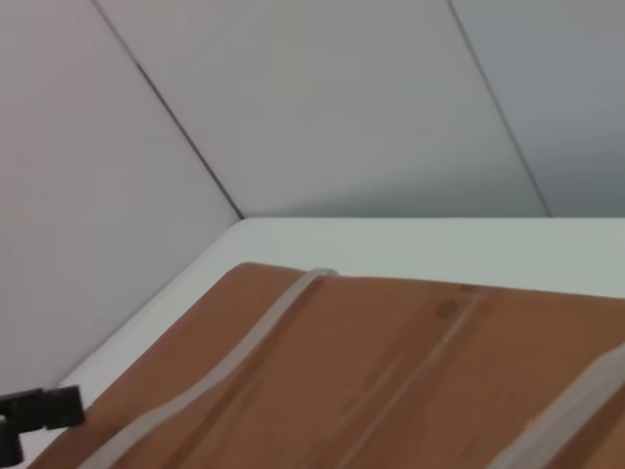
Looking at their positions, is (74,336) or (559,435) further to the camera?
(74,336)

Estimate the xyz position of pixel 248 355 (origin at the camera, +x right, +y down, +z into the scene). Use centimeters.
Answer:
(-3.1, 6.0, 41.5)

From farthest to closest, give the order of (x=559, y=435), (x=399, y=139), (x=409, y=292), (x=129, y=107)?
(x=129, y=107) → (x=399, y=139) → (x=409, y=292) → (x=559, y=435)

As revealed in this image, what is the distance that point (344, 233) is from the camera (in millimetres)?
793

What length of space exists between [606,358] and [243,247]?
649mm

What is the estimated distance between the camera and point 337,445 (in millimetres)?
320

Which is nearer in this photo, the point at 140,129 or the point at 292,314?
the point at 292,314

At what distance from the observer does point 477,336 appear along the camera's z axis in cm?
32.7

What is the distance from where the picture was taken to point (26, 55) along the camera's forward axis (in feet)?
2.872

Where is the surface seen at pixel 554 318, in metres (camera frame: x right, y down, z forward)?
(0.092, 0.032, 0.310)

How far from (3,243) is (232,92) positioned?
0.903ft

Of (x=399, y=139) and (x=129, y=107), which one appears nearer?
(x=399, y=139)

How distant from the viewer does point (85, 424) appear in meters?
0.448

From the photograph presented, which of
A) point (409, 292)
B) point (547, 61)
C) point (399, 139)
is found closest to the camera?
point (409, 292)

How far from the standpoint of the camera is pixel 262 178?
94.8 cm

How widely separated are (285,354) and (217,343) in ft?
0.200

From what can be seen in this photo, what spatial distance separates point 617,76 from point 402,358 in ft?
1.065

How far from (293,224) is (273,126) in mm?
105

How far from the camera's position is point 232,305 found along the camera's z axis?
0.473 metres

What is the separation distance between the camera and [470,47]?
638mm

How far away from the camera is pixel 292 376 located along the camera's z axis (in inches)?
14.88

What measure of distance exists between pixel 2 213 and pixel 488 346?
66.4 cm

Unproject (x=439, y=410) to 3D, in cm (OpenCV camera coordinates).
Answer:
(4.7, 6.5, 30.4)
